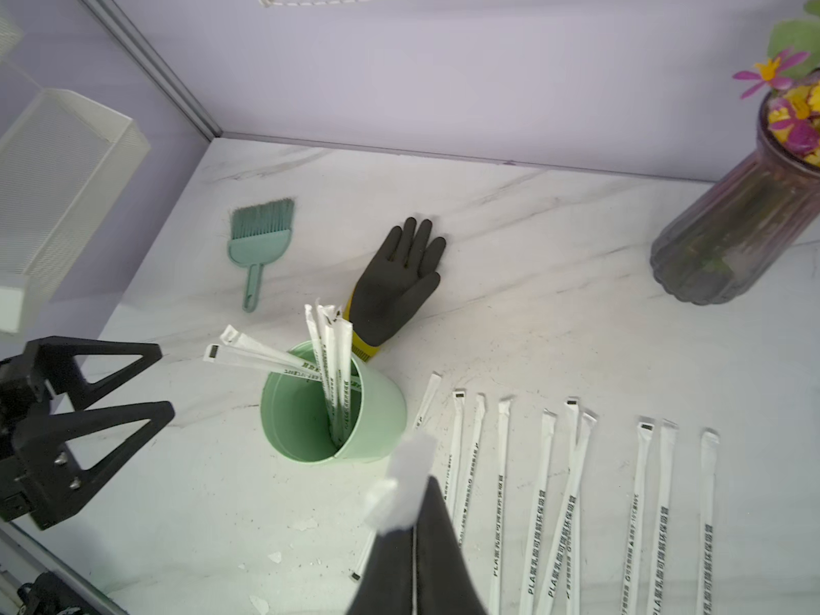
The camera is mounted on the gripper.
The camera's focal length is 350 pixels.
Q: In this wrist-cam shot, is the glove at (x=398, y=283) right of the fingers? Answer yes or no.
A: no
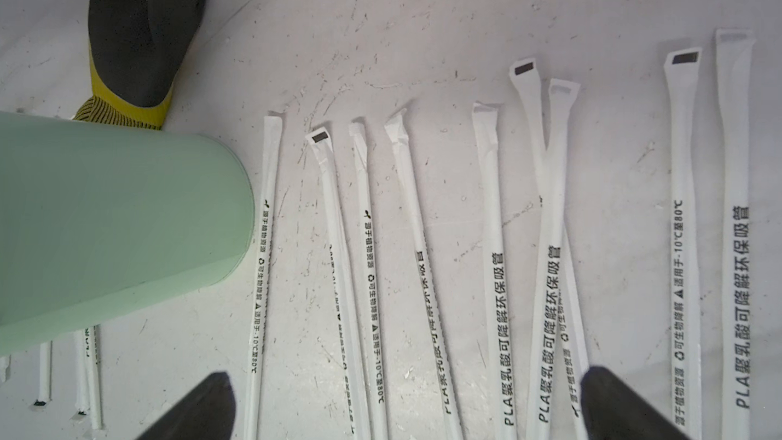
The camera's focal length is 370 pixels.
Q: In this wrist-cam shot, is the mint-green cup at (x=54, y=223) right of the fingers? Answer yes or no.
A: no
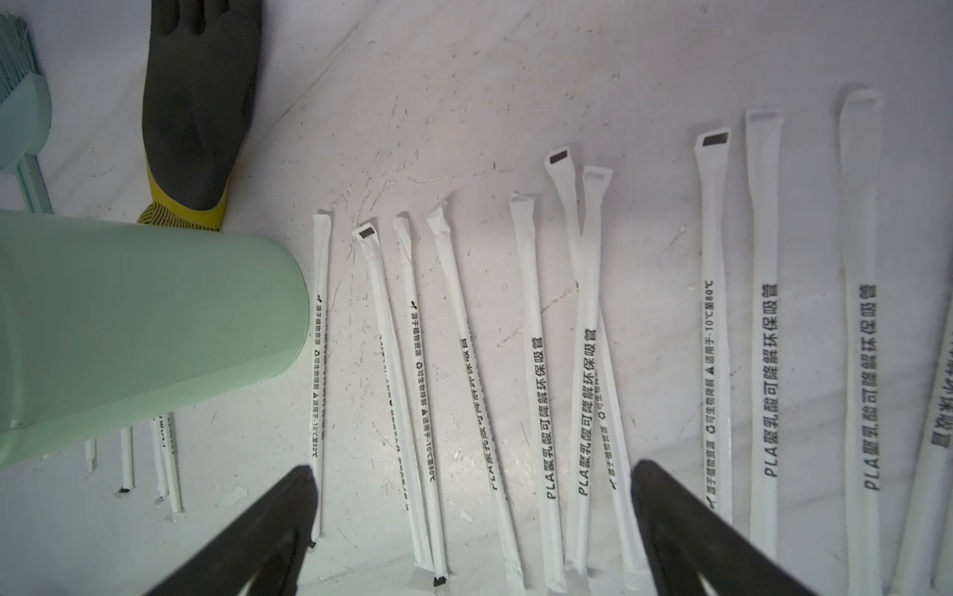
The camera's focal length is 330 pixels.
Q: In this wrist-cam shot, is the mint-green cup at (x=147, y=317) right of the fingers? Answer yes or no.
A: no
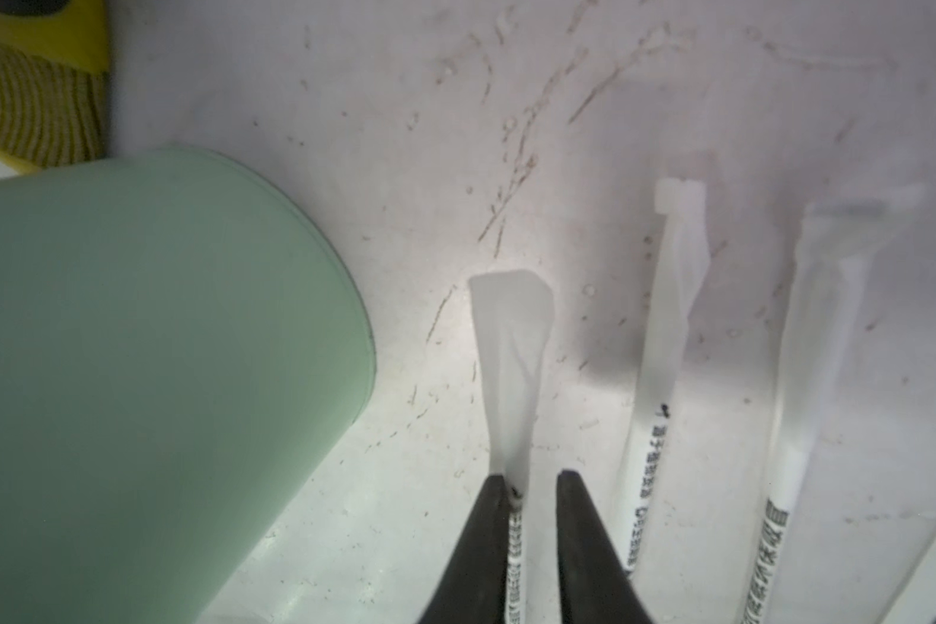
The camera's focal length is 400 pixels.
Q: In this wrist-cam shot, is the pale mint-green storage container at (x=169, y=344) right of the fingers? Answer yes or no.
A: no
